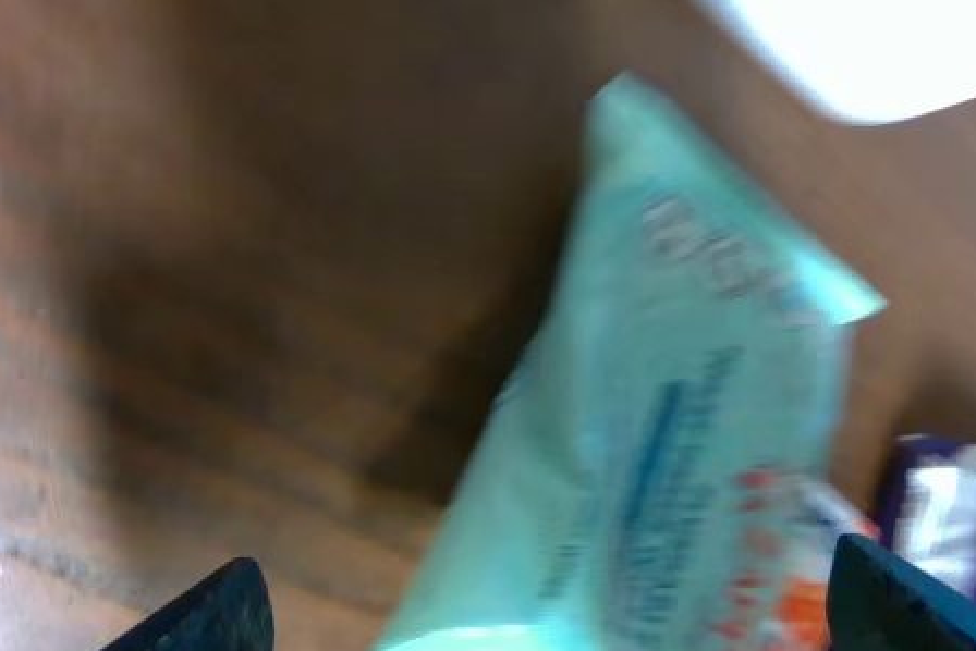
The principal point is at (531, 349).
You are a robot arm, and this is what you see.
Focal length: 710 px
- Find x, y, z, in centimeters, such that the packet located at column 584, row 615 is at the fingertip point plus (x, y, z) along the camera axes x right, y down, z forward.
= [0.9, 1.0, 2.3]
